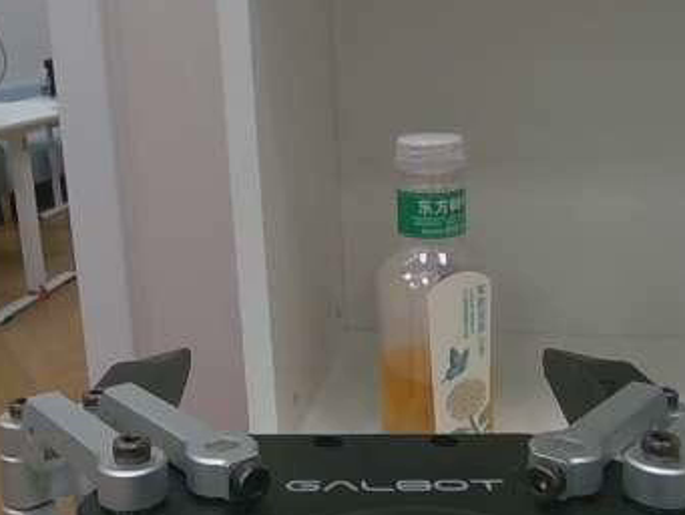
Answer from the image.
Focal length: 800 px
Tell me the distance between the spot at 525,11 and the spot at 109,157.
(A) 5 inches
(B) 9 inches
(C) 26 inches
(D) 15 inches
(D)
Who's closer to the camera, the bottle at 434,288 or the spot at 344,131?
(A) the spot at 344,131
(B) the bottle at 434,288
(B)
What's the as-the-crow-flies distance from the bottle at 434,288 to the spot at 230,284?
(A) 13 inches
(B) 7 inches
(A)
